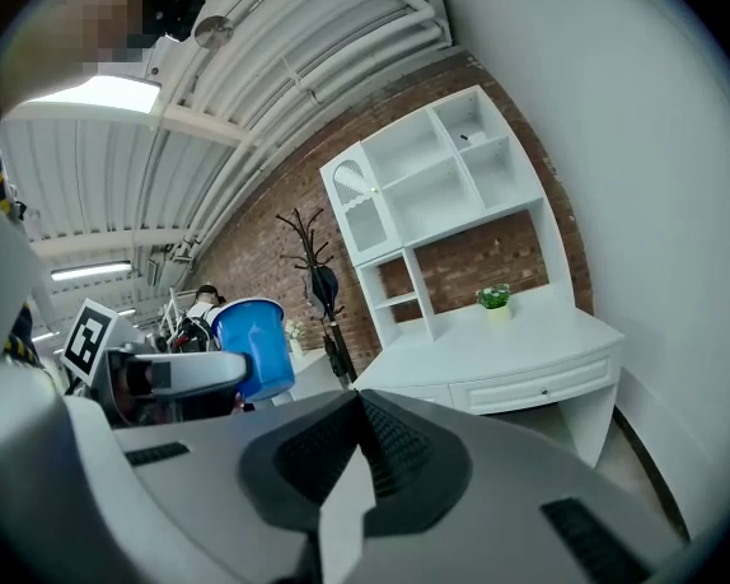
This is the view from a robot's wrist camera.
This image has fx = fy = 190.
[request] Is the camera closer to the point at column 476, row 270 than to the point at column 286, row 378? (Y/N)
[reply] N
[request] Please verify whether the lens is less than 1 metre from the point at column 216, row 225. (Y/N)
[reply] N
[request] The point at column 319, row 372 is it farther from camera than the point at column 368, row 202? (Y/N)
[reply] Y
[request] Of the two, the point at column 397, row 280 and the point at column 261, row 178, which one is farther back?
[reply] point at column 261, row 178
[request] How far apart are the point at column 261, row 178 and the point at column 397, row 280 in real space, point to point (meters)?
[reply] 1.79
